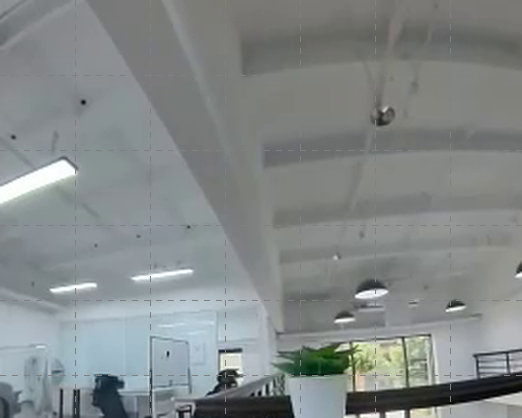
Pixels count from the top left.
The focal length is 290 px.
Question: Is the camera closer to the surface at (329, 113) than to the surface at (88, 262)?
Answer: Yes.

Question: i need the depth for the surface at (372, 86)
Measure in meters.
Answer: The depth is 3.36 meters.

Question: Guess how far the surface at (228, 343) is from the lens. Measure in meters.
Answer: 5.87 meters or so.

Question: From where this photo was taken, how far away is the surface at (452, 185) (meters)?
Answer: Its depth is about 5.02 meters.

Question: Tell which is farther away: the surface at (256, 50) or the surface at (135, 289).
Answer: Farther: the surface at (135, 289)

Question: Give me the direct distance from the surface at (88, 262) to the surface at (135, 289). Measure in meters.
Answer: Looks like 1.34 meters.

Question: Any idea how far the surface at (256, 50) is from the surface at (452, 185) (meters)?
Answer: Roughly 4.17 meters in a straight line.

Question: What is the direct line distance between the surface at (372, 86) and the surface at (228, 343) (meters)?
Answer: approx 5.40 meters

